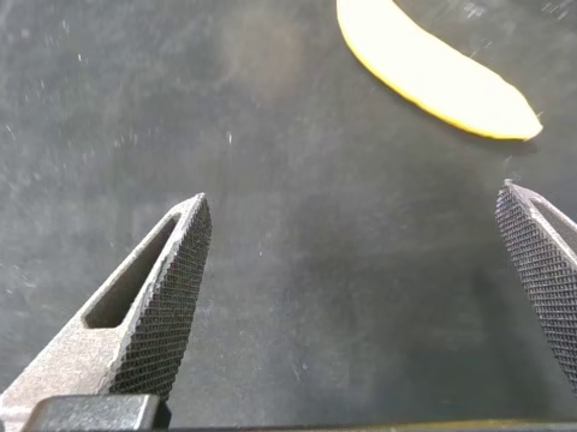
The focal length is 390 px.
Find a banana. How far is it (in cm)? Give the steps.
Position in the image: (440, 79)
Endpoints: (413, 102), (451, 48)
Span in pixels = √((451 − 413)² + (102 − 48)²) = 66 px
True span ≈ 4.0 cm
Depth = focal length × true span ÷ span in pixels = 390 × 4.0 ÷ 66 = 23.6 cm
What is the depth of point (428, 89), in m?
0.243
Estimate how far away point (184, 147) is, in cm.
26.2
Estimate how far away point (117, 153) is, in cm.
26.3
